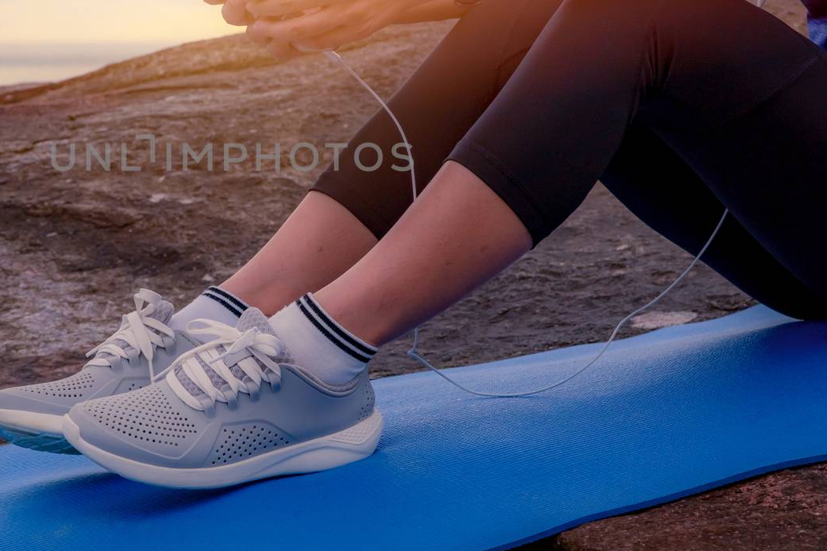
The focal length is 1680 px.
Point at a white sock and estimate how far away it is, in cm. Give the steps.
Pixel: (321, 341)
Opposite edges: (279, 311), (359, 372)
Size in pixels = √((359 − 279)² + (372 − 311)²) = 101 px
True size ≈ 8.0 cm
Depth = focal length × true size ÷ size in pixels = 1680 × 8.0 ÷ 101 = 133.1 cm
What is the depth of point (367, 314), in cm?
131.7
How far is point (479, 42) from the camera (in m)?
1.489
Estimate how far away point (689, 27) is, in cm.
132.9
